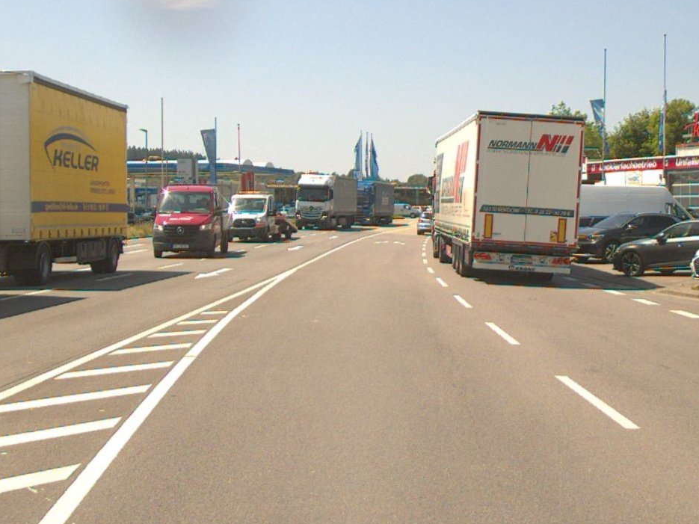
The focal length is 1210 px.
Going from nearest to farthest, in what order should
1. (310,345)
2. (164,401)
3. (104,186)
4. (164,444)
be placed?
(164,444), (164,401), (310,345), (104,186)

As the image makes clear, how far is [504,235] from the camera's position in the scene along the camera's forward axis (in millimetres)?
28107

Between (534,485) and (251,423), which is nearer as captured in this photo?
(534,485)

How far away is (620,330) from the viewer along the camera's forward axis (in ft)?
56.5

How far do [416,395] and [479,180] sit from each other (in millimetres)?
17857

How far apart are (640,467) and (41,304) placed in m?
14.7

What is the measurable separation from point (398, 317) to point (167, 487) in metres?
12.0

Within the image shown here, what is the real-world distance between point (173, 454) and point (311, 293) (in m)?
15.8

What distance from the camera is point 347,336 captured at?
1580cm

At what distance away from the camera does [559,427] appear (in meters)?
9.18

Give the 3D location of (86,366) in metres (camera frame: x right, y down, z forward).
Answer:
(-2.60, 0.98, 12.09)

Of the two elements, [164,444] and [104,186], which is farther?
[104,186]

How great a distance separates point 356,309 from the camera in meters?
20.3

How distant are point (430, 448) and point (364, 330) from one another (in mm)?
8295

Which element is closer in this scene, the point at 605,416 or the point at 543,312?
the point at 605,416

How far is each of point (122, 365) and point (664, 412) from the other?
5406mm

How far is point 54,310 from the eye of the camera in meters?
19.1

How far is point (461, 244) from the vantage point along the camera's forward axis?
32.0 metres

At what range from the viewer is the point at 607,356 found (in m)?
13.9

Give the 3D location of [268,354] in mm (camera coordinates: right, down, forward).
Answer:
(-912, 987, 13619)

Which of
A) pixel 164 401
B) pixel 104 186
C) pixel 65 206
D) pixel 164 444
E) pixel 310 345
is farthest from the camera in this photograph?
pixel 104 186

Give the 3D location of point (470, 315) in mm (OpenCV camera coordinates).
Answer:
(1966, 833, 19526)

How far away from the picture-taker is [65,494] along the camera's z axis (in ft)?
22.5
